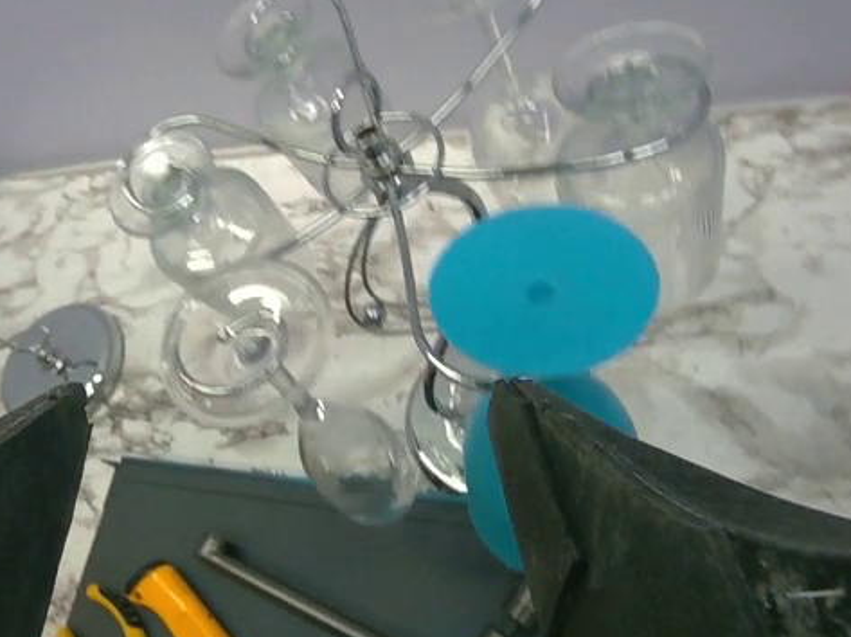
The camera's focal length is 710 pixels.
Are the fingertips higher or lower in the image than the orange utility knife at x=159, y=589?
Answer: higher
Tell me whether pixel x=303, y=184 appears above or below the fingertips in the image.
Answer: above
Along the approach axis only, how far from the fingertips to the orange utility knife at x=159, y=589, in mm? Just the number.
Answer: 96
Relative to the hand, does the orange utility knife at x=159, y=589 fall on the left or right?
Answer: left
